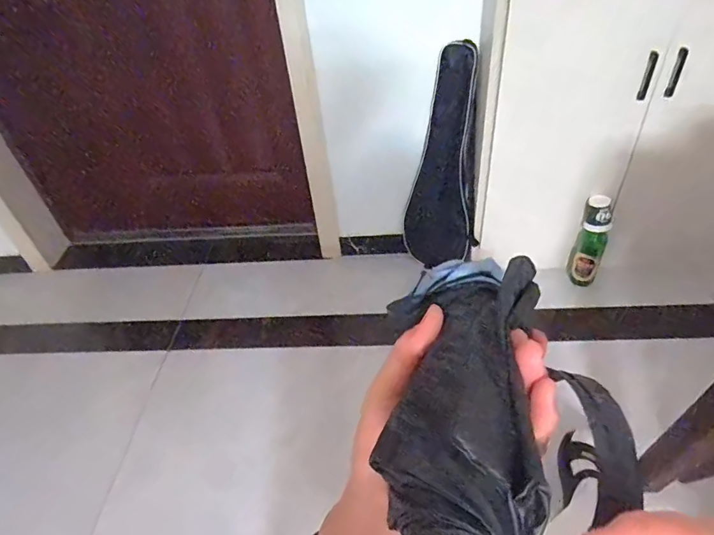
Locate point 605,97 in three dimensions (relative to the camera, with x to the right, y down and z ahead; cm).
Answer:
(57.4, -39.1, 108.3)

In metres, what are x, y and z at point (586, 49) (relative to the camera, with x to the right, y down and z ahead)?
(0.494, -0.470, 1.011)

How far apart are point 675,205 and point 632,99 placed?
362 mm

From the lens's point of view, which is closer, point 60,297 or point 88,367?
point 88,367

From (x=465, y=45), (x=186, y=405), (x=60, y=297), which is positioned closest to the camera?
(x=465, y=45)

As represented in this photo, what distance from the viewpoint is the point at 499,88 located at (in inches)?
42.72

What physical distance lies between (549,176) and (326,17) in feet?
2.27

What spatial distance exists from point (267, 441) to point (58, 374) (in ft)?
2.12

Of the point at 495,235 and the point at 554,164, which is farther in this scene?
the point at 495,235

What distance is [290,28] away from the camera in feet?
3.65

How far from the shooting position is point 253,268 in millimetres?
1648

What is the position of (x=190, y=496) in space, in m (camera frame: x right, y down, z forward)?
(-0.419, 0.576, 1.182)

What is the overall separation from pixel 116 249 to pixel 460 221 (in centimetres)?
131.8

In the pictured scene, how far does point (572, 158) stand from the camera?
120.1 cm

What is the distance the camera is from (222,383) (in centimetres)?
126.2

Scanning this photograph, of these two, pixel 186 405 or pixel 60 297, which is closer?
pixel 186 405

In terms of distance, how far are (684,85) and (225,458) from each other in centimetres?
140.7

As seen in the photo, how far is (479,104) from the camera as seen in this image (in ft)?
3.75

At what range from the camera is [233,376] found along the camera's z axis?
4.158ft

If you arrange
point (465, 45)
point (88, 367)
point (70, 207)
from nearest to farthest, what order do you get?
1. point (465, 45)
2. point (88, 367)
3. point (70, 207)

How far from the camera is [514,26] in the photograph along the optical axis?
98.2 centimetres

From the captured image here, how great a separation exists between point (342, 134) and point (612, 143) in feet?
2.35

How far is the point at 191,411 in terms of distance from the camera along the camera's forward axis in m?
1.24
